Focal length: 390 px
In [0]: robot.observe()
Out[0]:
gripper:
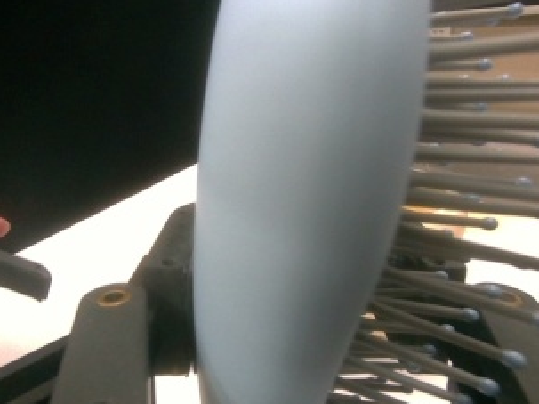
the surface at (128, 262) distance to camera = 0.41 metres.
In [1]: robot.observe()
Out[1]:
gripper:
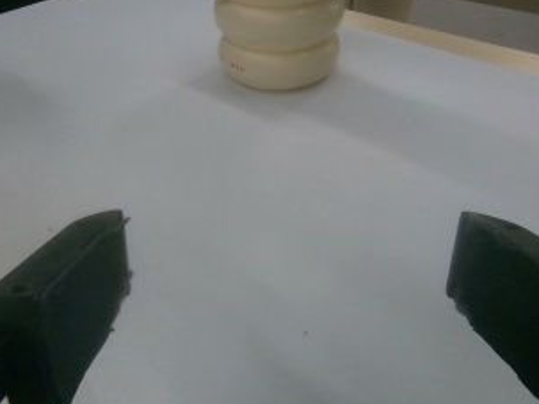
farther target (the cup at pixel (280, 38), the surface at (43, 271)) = The cup at pixel (280, 38).
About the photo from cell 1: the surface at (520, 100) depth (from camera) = 0.31 metres.
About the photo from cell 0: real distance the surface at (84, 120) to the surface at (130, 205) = 0.81 metres.
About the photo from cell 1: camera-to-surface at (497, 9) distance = 1.39 metres.
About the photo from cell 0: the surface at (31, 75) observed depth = 1.04 metres.
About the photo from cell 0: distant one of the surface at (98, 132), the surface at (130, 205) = The surface at (98, 132).
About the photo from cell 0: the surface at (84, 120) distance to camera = 1.19 metres.
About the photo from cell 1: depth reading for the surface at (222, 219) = 0.22 metres.
